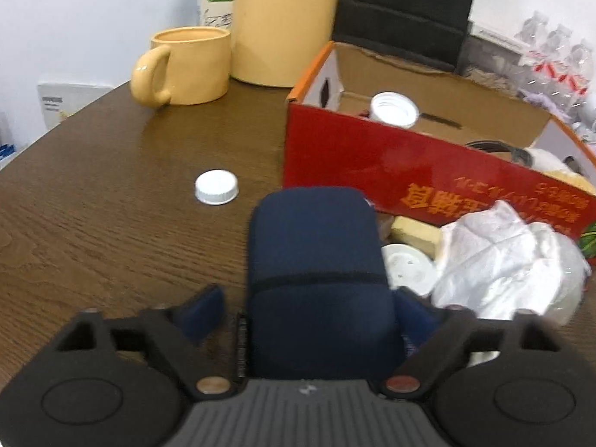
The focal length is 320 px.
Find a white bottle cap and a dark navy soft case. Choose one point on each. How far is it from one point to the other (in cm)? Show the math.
White bottle cap: at (217, 186), depth ≈ 21.4 cm
Dark navy soft case: at (318, 268), depth ≈ 14.5 cm
Difference across the image ≈ 7.9 cm
Depth difference = 21.4 − 14.5 = 6.9 cm
Distance = √(difference across the image² + depth difference²) = √(7.9² + 6.9²) = 10.5 cm
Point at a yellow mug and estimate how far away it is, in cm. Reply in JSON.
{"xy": [185, 65], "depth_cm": 29.8}
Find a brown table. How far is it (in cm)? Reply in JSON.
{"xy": [94, 191], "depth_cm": 20.9}
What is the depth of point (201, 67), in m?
0.31
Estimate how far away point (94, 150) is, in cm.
24.9
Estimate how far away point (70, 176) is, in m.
0.22
